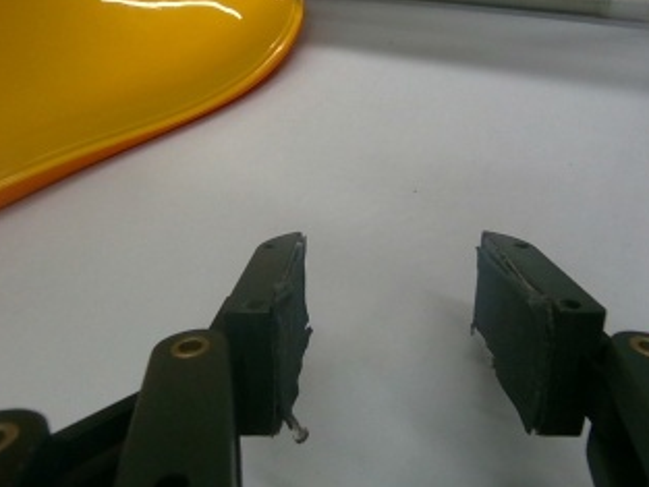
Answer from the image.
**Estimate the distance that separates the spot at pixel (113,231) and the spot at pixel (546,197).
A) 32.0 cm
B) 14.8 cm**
B

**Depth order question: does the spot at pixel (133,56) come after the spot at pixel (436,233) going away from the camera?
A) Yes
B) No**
A

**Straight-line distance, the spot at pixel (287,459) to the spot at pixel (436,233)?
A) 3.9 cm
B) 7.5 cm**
B

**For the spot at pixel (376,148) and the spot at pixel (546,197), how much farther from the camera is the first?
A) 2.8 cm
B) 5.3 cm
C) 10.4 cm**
A

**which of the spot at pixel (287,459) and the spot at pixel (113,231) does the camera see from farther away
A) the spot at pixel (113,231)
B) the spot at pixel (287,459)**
A

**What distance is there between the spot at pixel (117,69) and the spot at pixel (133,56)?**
1.0 cm.

